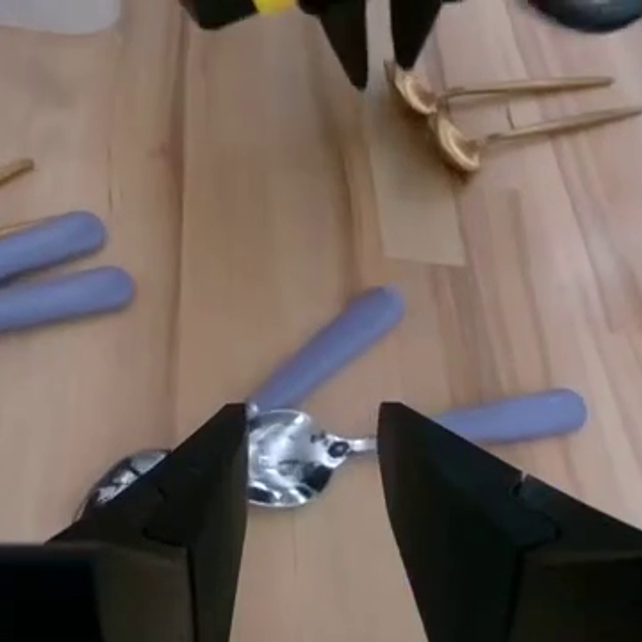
Q: Tell me which way, left or right, the TCP should go for the lavender handle at [368, 320].
A: Right.
Q: Tell me which way, left or right, the TCP should go for the gold spoon at [459, 148].
A: Right.
Q: In the tool frame, what's the up-or-down component of the offset to the gold spoon at [459, 148] from the tool axis? No need to be exact.
A: Up: 0.04 m.
Q: Robot, how far forward along the gripper's pointing direction is the gold spoon at [459, 148] from your fingertips? No need to be exact.
A: 0.21 m.
Q: Tool tip moves 0.08 m along its heading. Still short of the lavender handle at [368, 320] afterwards? Return a boolean.
A: True
